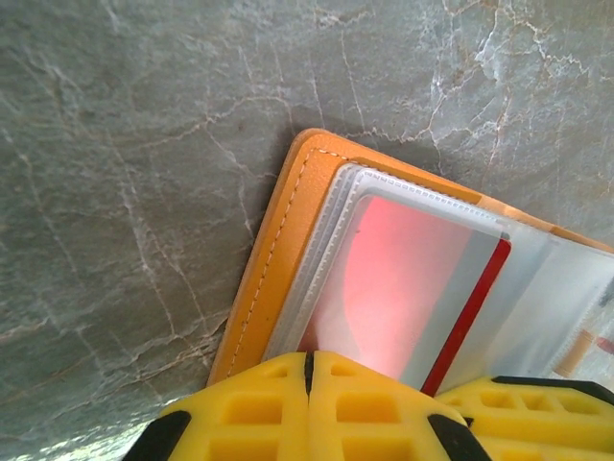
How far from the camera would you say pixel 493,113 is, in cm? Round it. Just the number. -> 11
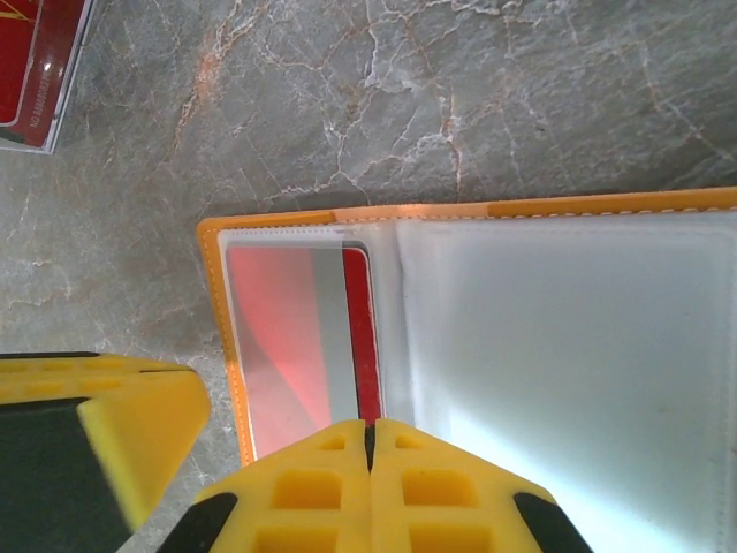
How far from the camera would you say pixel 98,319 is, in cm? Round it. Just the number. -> 22
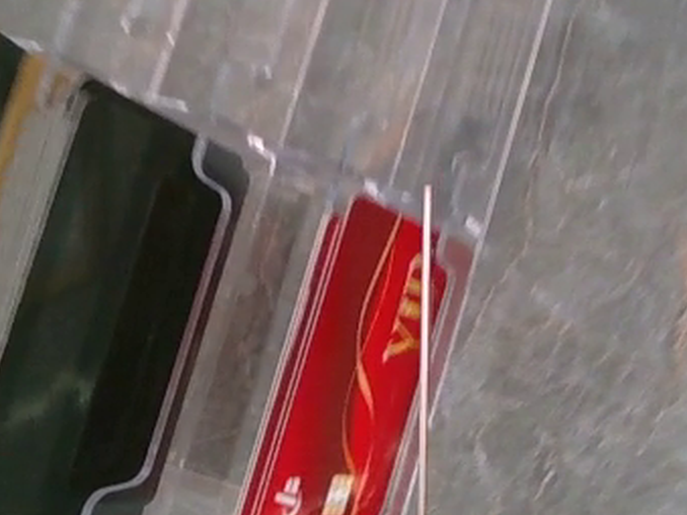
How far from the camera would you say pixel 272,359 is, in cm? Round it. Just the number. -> 24
